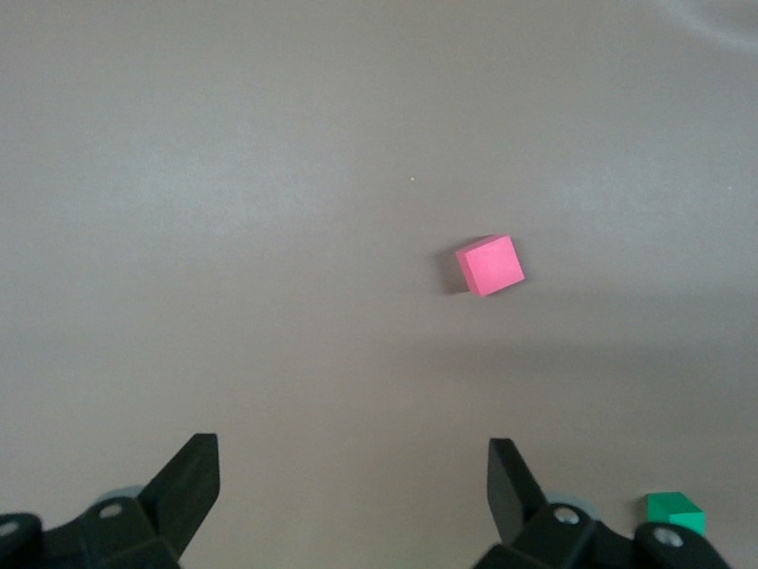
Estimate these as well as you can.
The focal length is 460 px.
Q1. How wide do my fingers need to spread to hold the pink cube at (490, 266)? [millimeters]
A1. 67 mm

